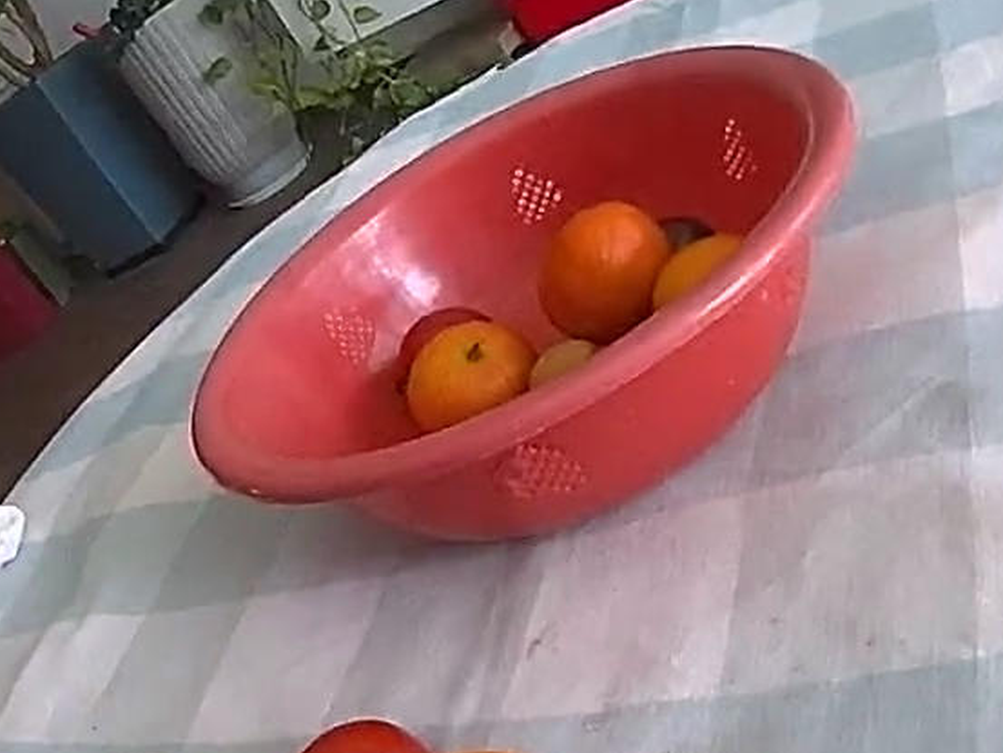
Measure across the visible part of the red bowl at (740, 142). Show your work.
Actual span: about 16.5 cm
Edges: (247, 494), (855, 129)
Span in pixels = sqrt((855 - 247)^2 + (494 - 129)^2) = 709 px
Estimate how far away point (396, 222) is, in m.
0.368
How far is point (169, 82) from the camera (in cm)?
221.5
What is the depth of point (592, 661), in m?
0.247
